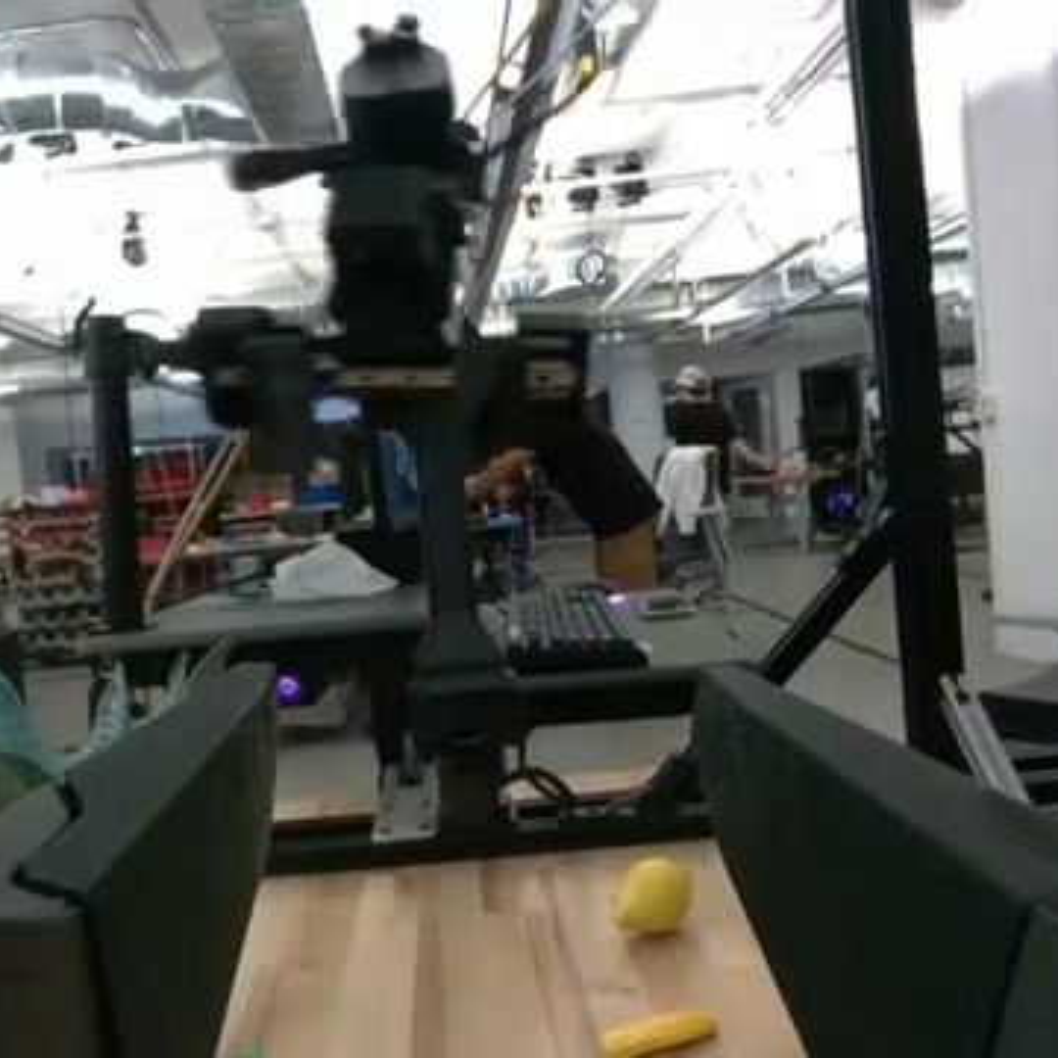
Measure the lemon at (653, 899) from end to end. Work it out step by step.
Actual size ≈ 4.1 cm
Edges: (653, 859), (653, 933)
Size in the image = 933 - 859 = 74 px
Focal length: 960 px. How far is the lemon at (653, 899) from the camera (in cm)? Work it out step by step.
Distance from the camera = focal length * actual size / size in the image = 960 * 4.1 / 74 = 53.2 cm
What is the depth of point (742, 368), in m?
4.867
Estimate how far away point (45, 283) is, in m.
4.711
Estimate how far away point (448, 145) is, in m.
0.447
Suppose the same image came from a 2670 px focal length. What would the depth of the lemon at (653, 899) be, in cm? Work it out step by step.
Distance from the camera = focal length * actual size / size in the image = 2670 * 4.1 / 74 = 147.9 cm
